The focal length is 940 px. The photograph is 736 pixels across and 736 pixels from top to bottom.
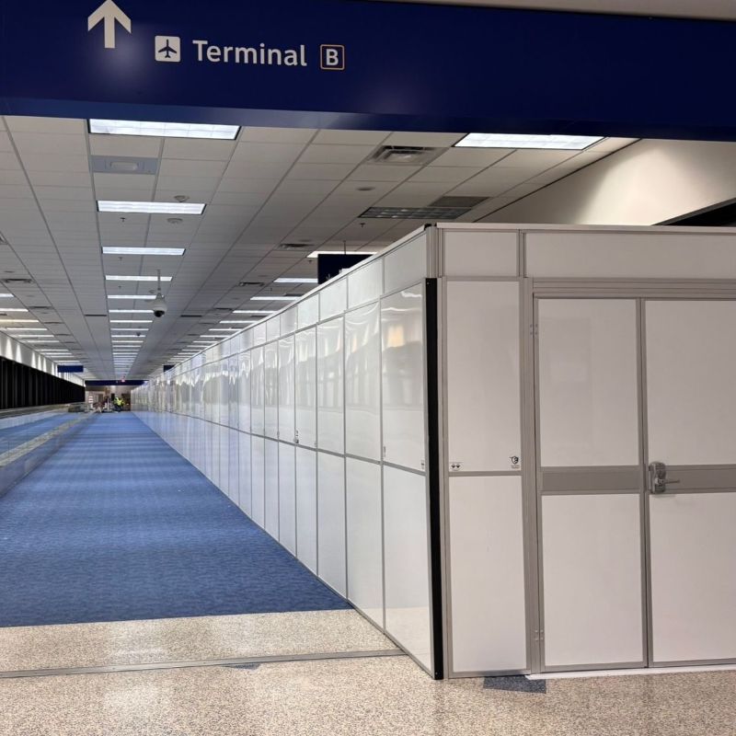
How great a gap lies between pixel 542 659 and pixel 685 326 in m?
2.02

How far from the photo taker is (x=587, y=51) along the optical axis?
444 centimetres

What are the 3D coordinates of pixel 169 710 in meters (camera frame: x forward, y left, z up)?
(4.44, 0.93, -1.61)

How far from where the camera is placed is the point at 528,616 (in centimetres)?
506

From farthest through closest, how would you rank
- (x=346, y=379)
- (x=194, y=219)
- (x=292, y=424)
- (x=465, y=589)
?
(x=194, y=219)
(x=292, y=424)
(x=346, y=379)
(x=465, y=589)

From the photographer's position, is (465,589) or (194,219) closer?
(465,589)

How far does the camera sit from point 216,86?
4051mm

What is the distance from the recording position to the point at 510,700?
4602 mm

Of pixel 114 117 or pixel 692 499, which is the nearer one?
pixel 114 117

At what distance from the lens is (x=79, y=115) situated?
4.09m

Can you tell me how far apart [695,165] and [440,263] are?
125 inches

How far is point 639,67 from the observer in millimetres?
4492

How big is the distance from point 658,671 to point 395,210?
282 inches

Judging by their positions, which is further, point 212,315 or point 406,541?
point 212,315

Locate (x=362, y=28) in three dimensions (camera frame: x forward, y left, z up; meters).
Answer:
(4.21, 0.02, 1.52)

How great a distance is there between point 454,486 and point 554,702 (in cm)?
118

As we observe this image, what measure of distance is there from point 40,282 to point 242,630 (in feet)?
40.4

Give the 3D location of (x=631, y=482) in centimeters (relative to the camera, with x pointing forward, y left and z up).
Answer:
(523, -146, -64)

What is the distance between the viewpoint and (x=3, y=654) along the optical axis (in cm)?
546

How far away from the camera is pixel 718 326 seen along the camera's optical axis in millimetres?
5379

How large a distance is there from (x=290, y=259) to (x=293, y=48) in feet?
34.4

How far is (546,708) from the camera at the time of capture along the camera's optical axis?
4457 mm

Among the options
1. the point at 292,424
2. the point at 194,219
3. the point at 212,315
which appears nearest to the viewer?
the point at 292,424
